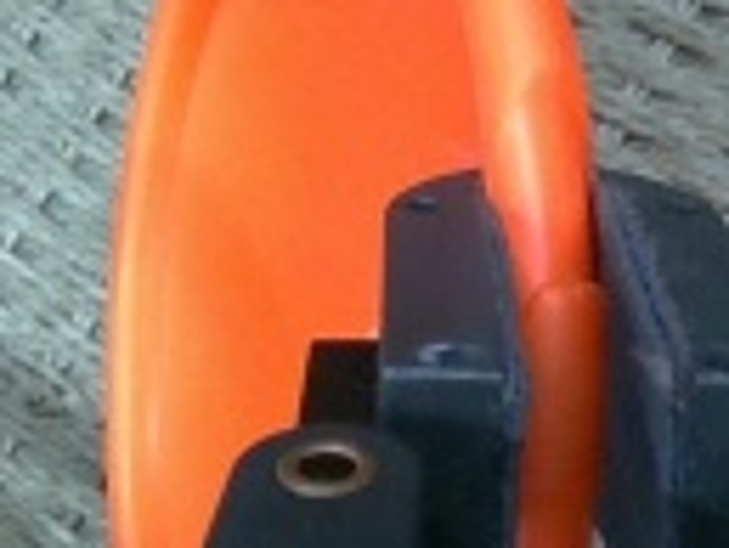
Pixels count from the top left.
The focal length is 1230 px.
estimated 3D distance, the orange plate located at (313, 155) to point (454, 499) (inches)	4.7
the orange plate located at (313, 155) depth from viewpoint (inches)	7.5
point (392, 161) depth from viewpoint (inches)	7.2
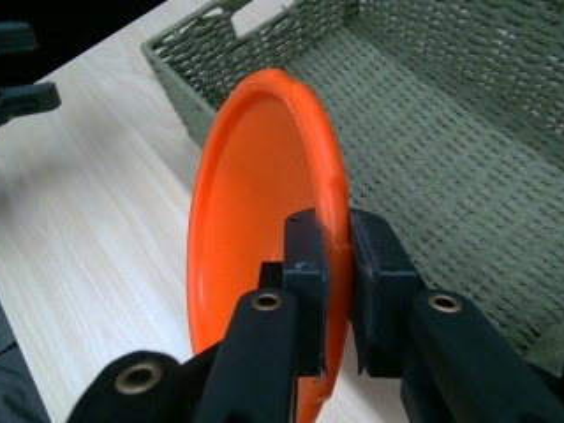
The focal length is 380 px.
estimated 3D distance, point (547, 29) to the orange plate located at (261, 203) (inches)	11.2
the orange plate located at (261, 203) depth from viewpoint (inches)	8.0
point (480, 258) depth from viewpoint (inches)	12.5
